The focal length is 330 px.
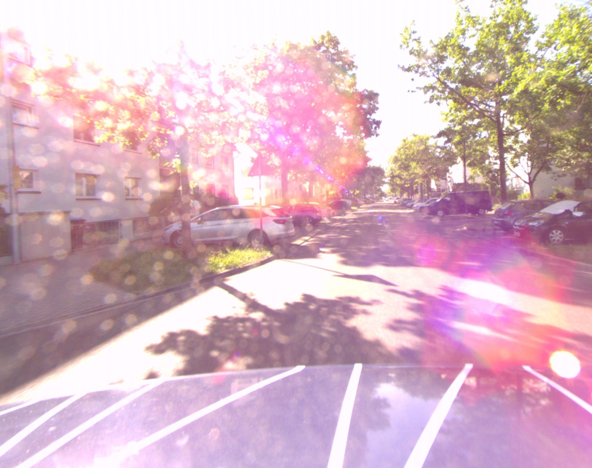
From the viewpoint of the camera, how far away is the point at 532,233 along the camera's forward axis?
923cm

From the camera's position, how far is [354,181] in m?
60.7

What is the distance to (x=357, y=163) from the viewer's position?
35040 millimetres

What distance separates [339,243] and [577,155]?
40.7ft

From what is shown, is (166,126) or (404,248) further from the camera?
(404,248)

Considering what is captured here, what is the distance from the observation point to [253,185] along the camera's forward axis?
1772 inches

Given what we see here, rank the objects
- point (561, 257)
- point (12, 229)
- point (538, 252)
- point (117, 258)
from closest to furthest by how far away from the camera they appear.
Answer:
point (561, 257)
point (538, 252)
point (12, 229)
point (117, 258)

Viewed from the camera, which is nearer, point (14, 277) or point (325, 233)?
point (14, 277)

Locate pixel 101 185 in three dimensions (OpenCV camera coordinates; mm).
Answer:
(-9841, -2670, 19381)

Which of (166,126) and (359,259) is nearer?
(166,126)

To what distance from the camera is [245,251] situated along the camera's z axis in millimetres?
10909

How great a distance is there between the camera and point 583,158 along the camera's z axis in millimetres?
13146

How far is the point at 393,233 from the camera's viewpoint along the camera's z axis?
14471 mm

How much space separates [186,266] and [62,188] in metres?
12.1

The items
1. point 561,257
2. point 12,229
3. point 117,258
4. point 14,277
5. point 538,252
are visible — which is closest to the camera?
point 561,257

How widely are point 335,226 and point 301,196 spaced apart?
29480 mm

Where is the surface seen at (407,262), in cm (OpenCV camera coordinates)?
(290, 73, 811)

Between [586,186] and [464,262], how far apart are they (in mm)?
25844

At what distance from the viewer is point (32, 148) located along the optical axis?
1588cm

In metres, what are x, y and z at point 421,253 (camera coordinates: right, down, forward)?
(3.80, 0.59, 9.32)

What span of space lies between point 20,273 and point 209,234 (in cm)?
450

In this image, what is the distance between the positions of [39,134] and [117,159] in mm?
4305

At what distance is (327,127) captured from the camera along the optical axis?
2342 centimetres
